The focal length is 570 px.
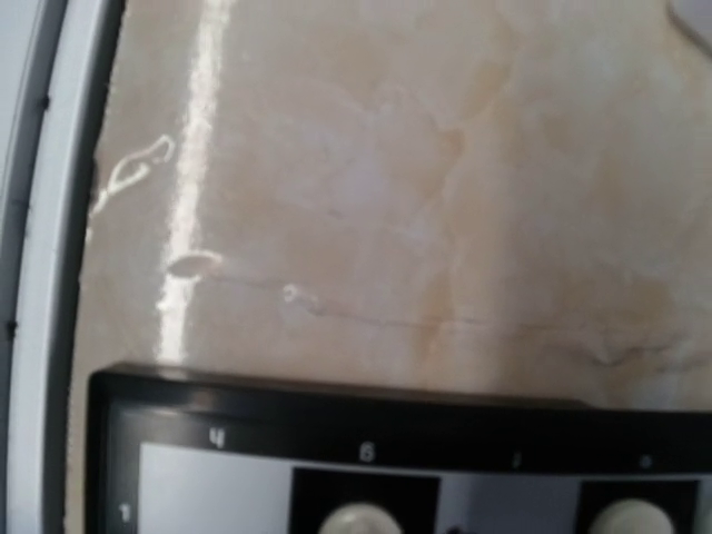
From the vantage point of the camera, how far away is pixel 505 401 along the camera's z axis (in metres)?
0.124

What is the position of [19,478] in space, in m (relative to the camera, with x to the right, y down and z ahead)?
(-0.086, 0.055, 0.129)

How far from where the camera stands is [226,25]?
0.136m

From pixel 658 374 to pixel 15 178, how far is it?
6.81 inches

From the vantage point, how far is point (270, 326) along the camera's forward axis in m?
0.133

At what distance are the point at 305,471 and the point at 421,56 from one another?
102 mm

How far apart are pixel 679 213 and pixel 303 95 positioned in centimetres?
10.2

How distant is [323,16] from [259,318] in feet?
0.254

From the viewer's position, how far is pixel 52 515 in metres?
0.130

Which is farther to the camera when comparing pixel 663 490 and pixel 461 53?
pixel 461 53

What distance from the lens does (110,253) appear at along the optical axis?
0.133 meters

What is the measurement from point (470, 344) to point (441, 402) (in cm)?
2.0

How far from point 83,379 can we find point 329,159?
81 millimetres

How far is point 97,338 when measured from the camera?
0.433 feet

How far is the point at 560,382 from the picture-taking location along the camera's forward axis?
0.133m

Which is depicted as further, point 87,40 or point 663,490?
point 87,40

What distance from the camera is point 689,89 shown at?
5.41 inches

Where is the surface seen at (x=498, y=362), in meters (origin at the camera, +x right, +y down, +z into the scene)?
(0.036, 0.023, 0.133)

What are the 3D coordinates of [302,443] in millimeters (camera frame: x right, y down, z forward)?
(-10, 37, 116)

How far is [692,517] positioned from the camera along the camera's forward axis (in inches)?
4.53
